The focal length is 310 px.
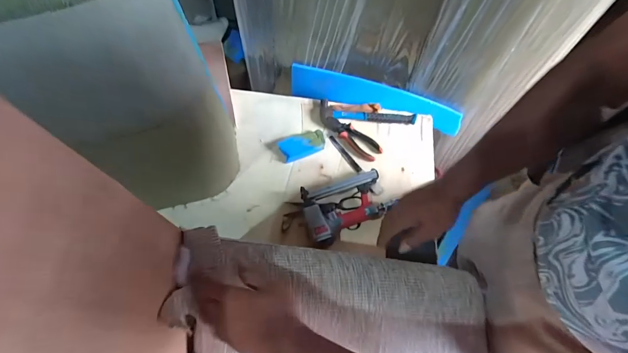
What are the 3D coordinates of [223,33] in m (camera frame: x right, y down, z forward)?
(-0.380, -0.604, 1.326)

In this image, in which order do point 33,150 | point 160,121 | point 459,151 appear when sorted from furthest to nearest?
point 459,151 → point 160,121 → point 33,150

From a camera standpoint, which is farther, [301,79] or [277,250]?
[301,79]

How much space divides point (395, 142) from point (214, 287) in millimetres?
639

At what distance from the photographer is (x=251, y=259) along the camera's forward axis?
497 mm

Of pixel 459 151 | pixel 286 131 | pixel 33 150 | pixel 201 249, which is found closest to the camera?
pixel 33 150

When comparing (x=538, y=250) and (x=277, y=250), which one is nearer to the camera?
(x=538, y=250)

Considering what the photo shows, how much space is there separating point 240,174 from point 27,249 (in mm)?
568

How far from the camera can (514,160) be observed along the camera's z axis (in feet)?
1.395

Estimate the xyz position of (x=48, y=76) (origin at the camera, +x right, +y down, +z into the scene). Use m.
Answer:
(-0.321, -0.121, 0.381)

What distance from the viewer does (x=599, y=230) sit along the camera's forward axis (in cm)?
30.5

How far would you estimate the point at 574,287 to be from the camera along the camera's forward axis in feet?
1.104

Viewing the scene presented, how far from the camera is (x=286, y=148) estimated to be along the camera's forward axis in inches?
32.32

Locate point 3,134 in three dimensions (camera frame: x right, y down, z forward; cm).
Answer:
(-21.6, -2.9, 21.8)

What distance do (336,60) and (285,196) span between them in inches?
15.80

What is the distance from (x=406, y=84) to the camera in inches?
35.39

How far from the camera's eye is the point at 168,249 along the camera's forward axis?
0.465 m

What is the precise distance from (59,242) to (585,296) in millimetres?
508

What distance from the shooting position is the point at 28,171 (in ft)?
0.782

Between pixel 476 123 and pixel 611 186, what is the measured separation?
2.163ft

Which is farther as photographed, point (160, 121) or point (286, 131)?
point (286, 131)

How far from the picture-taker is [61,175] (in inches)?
10.46

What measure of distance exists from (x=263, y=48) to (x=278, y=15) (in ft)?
0.354
